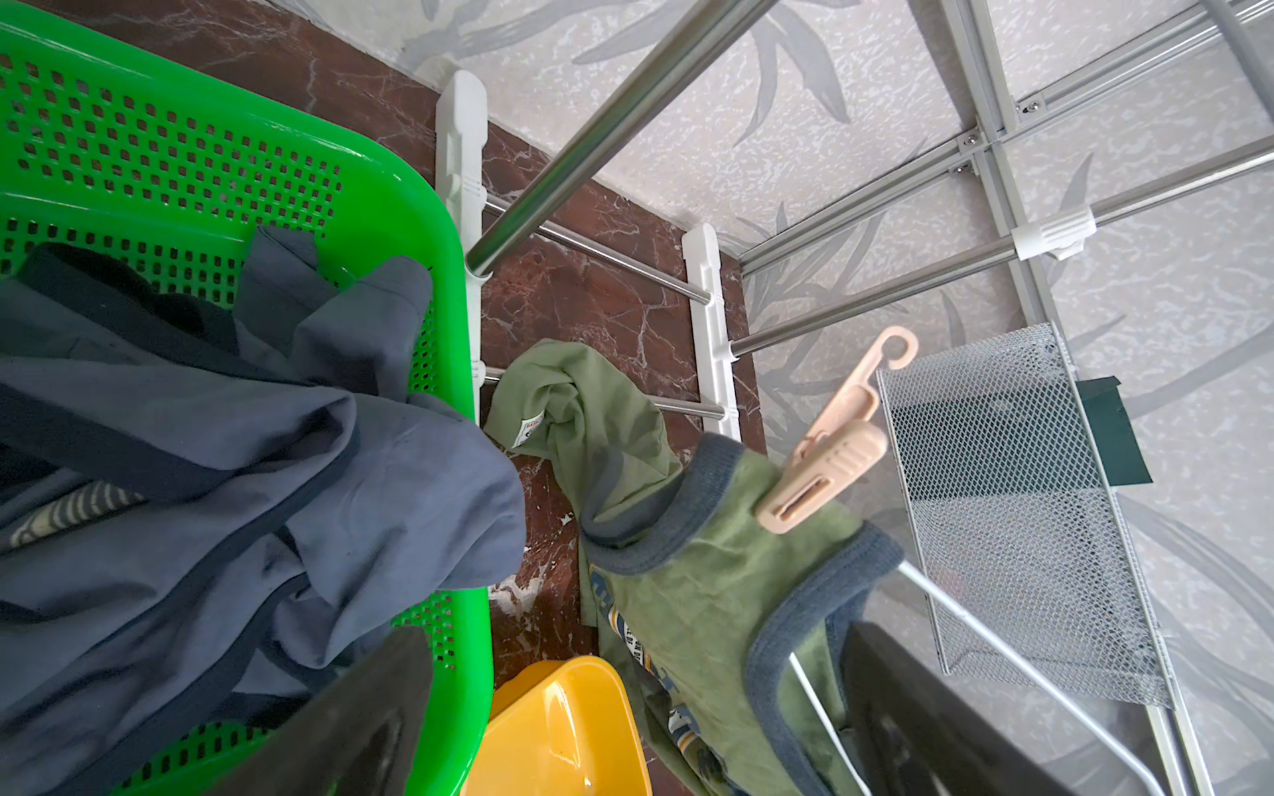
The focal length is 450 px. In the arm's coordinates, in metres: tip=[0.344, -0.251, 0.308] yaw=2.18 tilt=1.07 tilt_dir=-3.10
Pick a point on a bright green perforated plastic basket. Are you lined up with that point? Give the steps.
Bright green perforated plastic basket: at (152, 161)
Where the gripper would land if lowered vertically: (369, 610)
Offset right in the picture ~ -0.133 m
Offset up in the picture ~ 0.215 m
Picture right, in the arm's axes = (cos(yaw), sin(yaw)) = (cos(2.18), sin(2.18)) = (-0.572, 0.820)
Picture up, in the arm's axes = (-sin(yaw), cos(yaw)) = (-0.820, -0.572)
Move = offset right * picture right + offset up * picture up = -0.133 * (-0.572, 0.820) + 0.215 * (-0.820, -0.572) = (-0.100, -0.232) m
Target = tip + move = (0.344, -0.251) + (-0.100, -0.232) = (0.244, -0.483) m
Length of the move = sqrt((-0.100)**2 + (-0.232)**2) = 0.253 m
Lined up (within 0.02 m)? 0.253 >= 0.02, so no
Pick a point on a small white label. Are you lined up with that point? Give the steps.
Small white label: at (533, 421)
Where the gripper would land if lowered vertically: (369, 610)
Offset right in the picture ~ 0.120 m
Offset up in the picture ~ 0.133 m
Picture right, in the arm's axes = (cos(yaw), sin(yaw)) = (cos(2.18), sin(2.18)) = (-0.572, 0.820)
Picture up, in the arm's axes = (-sin(yaw), cos(yaw)) = (-0.820, -0.572)
Move = offset right * picture right + offset up * picture up = 0.120 * (-0.572, 0.820) + 0.133 * (-0.820, -0.572) = (-0.178, 0.022) m
Target = tip + move = (0.344, -0.251) + (-0.178, 0.022) = (0.166, -0.229) m
Length of the move = sqrt((-0.178)**2 + 0.022**2) = 0.179 m
Lined up (within 0.02 m)? 0.179 >= 0.02, so no
